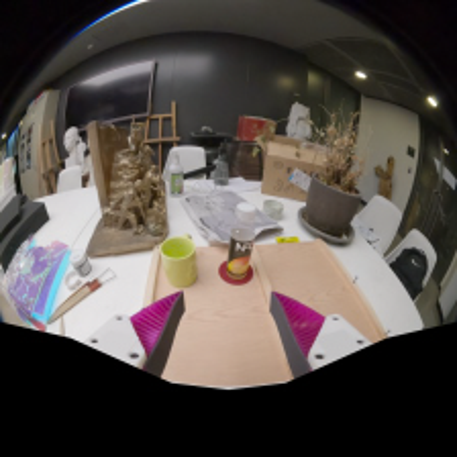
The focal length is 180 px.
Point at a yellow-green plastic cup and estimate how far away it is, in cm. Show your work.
Position in the image: (180, 262)
Endpoints: (164, 264), (195, 260)
Size in the image = √((195 - 164)² + (264 - 260)²) = 31 px
True size ≈ 6.5 cm
Depth = focal length × true size / size in the image = 180 × 6.5 / 31 = 37.7 cm
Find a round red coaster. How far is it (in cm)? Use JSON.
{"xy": [237, 280], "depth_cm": 42.8}
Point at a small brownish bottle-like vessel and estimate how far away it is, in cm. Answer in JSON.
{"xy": [239, 256], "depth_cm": 38.9}
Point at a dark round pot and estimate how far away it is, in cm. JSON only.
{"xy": [333, 211], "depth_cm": 54.3}
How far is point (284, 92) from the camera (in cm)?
199.1
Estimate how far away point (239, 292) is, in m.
0.398
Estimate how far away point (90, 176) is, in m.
1.511
